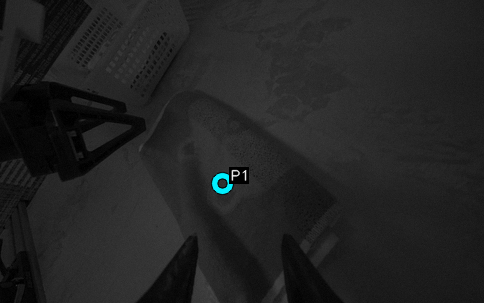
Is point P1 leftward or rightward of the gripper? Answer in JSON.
{"result": "left"}
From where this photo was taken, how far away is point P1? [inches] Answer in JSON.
{"result_in": 7.3}
